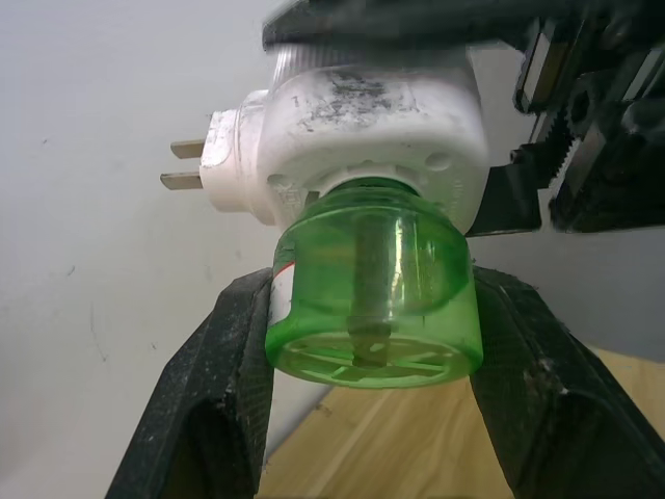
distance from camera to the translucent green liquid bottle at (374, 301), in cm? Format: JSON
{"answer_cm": 6.5}
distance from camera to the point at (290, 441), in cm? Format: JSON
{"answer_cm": 36.2}
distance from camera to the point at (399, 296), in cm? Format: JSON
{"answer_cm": 6.5}
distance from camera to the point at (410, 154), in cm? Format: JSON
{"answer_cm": 8.4}
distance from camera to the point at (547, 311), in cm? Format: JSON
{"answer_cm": 7.0}
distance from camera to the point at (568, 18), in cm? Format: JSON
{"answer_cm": 8.1}
